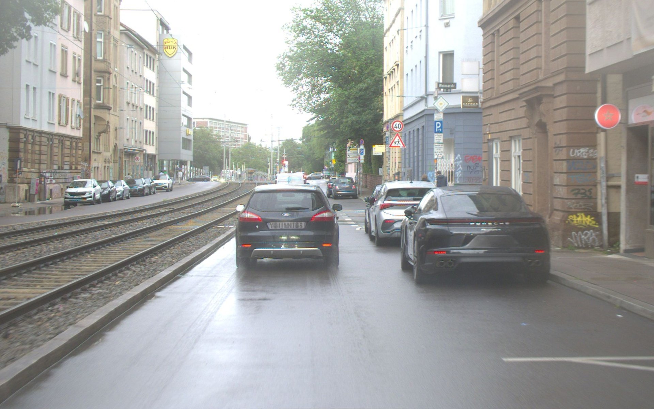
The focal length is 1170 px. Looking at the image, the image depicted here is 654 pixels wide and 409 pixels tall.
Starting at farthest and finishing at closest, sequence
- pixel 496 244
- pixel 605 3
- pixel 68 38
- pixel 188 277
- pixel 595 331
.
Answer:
1. pixel 68 38
2. pixel 605 3
3. pixel 188 277
4. pixel 496 244
5. pixel 595 331

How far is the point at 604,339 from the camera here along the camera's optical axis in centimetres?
1106

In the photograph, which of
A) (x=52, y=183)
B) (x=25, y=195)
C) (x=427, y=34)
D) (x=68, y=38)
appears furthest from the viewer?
(x=68, y=38)

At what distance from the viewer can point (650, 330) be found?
11738 millimetres

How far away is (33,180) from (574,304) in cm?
5982

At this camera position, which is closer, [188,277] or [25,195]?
[188,277]

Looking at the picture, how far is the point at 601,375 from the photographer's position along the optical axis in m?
9.14

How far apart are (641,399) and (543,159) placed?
21819 millimetres

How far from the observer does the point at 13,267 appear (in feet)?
65.4

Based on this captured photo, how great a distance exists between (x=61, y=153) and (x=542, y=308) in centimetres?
6669

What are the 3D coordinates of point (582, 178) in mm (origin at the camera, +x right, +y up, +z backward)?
(5706, 484, -25877)

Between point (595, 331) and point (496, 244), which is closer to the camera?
point (595, 331)

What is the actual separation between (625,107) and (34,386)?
19613mm

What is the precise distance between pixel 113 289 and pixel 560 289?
6.14m

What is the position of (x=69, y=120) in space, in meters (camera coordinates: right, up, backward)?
(-17.29, 5.40, -79.02)

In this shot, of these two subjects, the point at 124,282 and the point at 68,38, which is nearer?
the point at 124,282

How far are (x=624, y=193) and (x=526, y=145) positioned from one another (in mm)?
7645

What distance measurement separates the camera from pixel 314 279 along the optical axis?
56.5 feet

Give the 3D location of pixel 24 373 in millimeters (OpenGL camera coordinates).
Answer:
(-2257, -1289, -8760)

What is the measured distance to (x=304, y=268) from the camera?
1963 cm

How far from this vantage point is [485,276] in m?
16.1

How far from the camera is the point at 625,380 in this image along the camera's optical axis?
352 inches

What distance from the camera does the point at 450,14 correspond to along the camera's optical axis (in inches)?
2178
